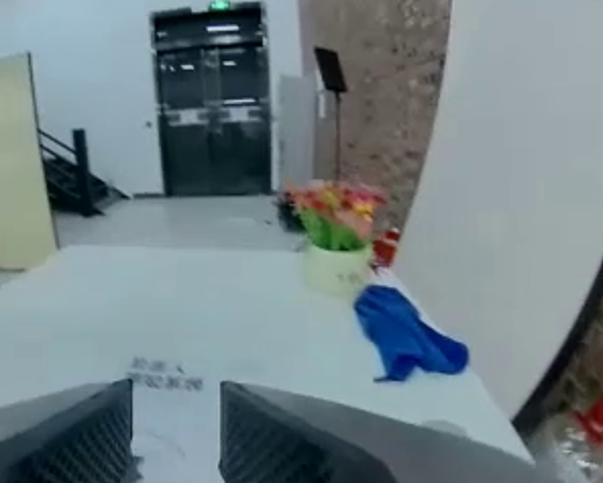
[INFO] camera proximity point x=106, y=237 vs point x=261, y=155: point x=106, y=237
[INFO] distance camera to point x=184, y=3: 4.0 metres
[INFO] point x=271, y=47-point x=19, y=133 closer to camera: point x=19, y=133
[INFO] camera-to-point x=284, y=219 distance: 3.7 metres
